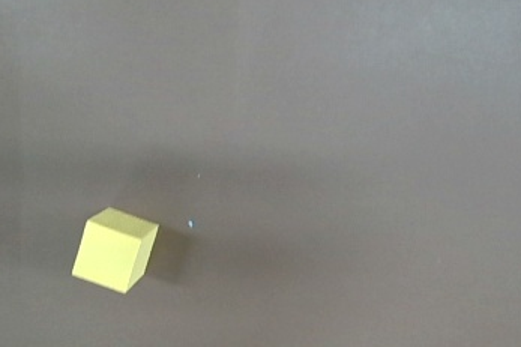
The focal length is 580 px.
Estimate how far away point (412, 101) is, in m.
0.62
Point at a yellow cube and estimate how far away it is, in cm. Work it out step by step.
Location: (119, 239)
Edges: (102, 286), (126, 213)
Apparent size = √((126 - 102)² + (286 - 213)²) = 77 px
Real size ≈ 8.1 cm
Distance = focal length × real size / apparent size = 580 × 8.1 / 77 = 61.0 cm
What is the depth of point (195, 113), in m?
0.63
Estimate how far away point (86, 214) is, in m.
0.65
